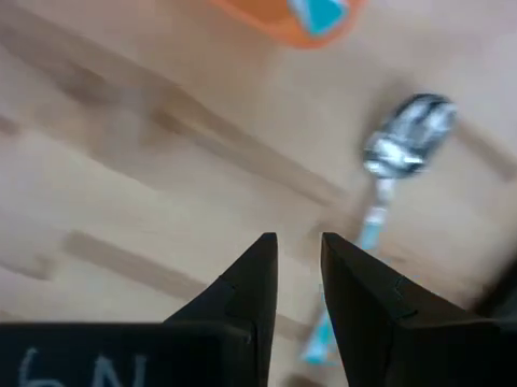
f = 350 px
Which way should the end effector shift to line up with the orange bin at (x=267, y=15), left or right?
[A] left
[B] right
[A] left
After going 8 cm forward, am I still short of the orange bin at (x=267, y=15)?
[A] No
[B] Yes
[B] Yes
